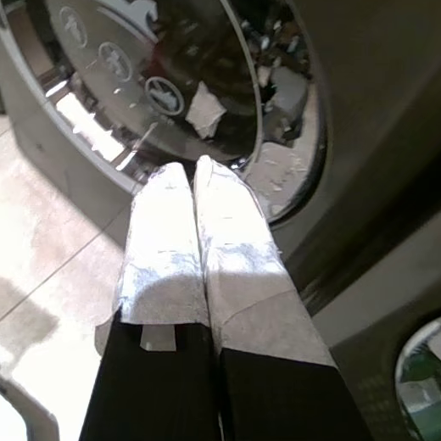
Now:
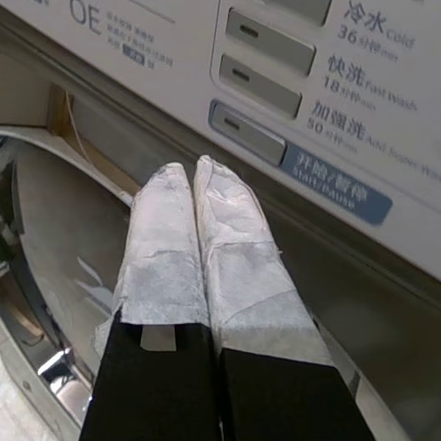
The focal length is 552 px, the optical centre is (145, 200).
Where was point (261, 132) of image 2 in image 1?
out of view
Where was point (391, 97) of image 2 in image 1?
out of view
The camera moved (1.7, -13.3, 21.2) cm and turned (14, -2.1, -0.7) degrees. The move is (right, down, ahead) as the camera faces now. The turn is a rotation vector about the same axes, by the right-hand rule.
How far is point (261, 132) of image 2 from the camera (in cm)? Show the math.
Same point in image 1: out of view, so can't triangulate
Depth by eye ≈ 17.6 cm
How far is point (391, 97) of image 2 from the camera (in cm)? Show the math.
Same point in image 1: out of view, so can't triangulate
Depth by eye ≈ 13.7 cm
